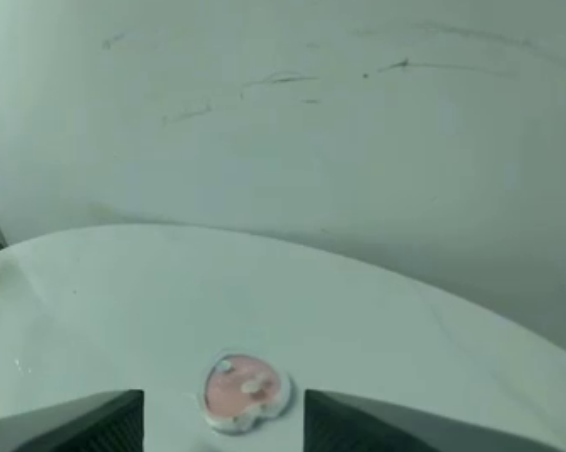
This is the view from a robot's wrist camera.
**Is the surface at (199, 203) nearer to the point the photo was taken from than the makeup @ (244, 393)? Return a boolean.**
false

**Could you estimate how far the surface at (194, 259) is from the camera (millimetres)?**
286 millimetres

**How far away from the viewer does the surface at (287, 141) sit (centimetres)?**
27.6 centimetres

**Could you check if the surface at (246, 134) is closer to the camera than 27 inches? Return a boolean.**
true

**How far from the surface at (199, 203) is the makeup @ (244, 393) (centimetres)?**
28.8 centimetres

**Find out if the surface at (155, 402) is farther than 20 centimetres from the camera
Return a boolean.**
false

